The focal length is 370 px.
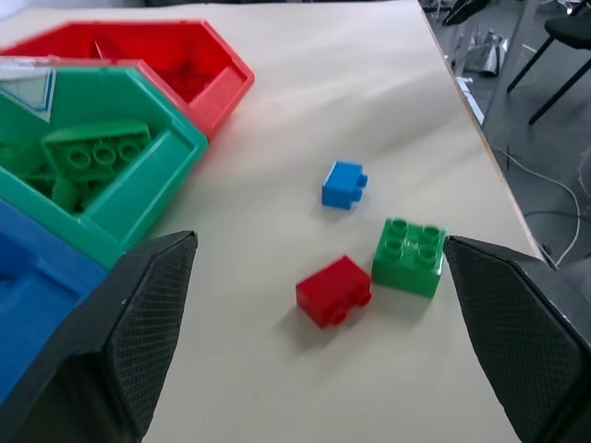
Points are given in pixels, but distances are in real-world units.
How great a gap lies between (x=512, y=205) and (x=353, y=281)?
0.124 m

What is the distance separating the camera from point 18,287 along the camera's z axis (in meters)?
0.141

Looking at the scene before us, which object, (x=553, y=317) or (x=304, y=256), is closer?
(x=553, y=317)

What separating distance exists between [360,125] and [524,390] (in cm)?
26.8

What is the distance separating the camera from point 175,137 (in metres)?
0.232

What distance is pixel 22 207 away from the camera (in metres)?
0.147

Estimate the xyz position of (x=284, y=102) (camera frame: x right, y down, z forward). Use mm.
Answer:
(-9, -114, 347)

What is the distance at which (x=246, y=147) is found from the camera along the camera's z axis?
0.950 ft

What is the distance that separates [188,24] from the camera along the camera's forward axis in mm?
325

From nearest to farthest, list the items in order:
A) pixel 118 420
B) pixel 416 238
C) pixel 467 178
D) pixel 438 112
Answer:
1. pixel 118 420
2. pixel 416 238
3. pixel 467 178
4. pixel 438 112

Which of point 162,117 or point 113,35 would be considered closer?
point 162,117

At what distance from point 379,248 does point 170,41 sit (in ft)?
0.935

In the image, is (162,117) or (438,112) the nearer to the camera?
(162,117)

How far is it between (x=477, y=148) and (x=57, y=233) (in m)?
0.274

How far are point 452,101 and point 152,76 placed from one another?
25.8 centimetres

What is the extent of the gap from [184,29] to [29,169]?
18.1 centimetres

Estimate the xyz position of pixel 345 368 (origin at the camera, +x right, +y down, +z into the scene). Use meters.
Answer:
(0.022, 0.062, 0.153)

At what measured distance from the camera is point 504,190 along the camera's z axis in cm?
23.4

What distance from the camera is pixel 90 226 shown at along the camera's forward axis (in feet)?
0.546

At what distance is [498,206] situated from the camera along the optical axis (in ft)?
0.733

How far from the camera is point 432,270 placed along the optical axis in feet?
0.565

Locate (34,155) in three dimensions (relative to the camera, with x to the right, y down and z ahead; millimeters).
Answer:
(-182, -47, 252)

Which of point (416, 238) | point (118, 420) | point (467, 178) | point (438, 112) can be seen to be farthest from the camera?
point (438, 112)
